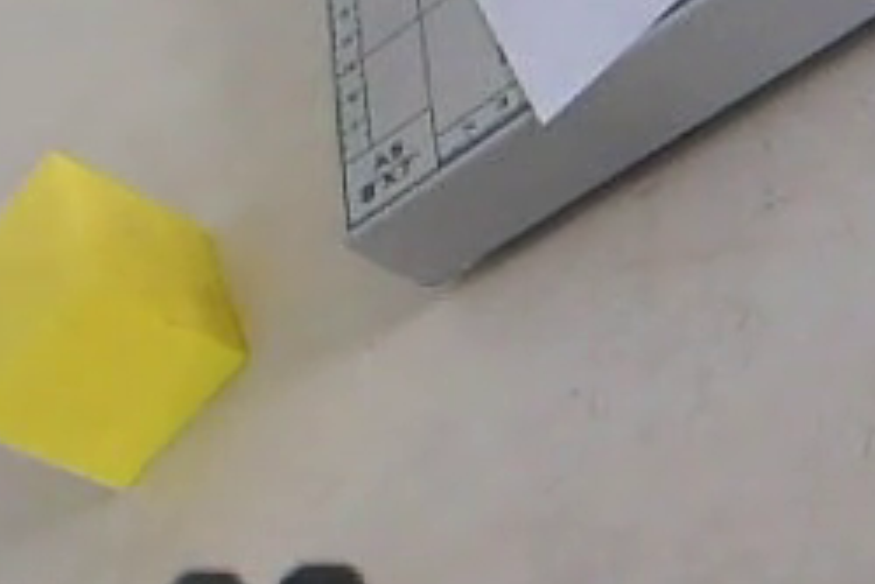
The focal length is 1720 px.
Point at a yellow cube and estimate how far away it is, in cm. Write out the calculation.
Pixel: (89, 305)
Opposite edges: (6, 442), (176, 215)
Span in the image = sqrt((176 - 6)**2 + (442 - 215)**2) = 284 px
Physical span ~ 8.4 cm
Distance = focal length * physical span / span in the image = 1720 * 8.4 / 284 = 50.9 cm
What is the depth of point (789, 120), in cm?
37.6
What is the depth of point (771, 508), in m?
0.34
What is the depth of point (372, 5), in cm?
44.7
